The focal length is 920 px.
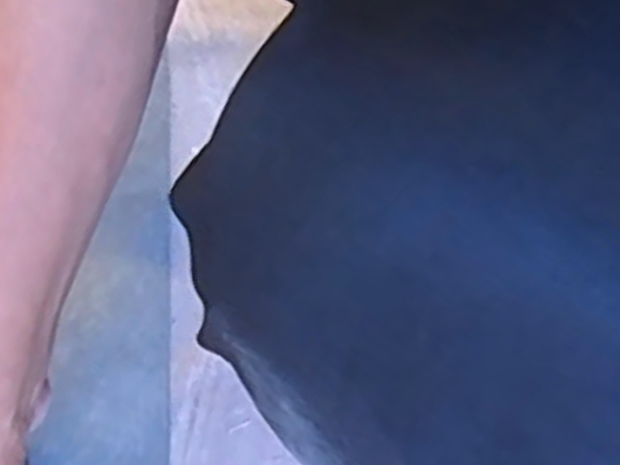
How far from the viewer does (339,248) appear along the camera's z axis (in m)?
0.14

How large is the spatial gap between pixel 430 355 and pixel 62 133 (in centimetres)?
21.9

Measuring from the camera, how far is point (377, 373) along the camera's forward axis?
0.14 meters

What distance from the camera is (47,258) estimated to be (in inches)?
13.43

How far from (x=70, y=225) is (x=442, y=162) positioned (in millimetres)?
237

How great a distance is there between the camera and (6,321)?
13.28 inches

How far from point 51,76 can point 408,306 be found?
0.21 m

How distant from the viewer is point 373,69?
0.14 m

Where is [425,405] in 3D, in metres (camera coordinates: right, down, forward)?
(0.017, 0.026, 0.141)

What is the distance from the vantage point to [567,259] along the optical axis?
0.13 meters

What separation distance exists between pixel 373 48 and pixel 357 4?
0.50 inches

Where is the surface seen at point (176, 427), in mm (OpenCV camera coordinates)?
(-72, 105, 485)

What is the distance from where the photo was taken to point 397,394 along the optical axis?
142 mm

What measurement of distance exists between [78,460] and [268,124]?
0.36m

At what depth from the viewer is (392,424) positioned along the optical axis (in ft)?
0.48

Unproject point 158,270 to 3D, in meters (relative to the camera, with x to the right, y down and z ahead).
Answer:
(-0.091, 0.023, 0.546)

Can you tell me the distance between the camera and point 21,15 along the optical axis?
0.998 ft
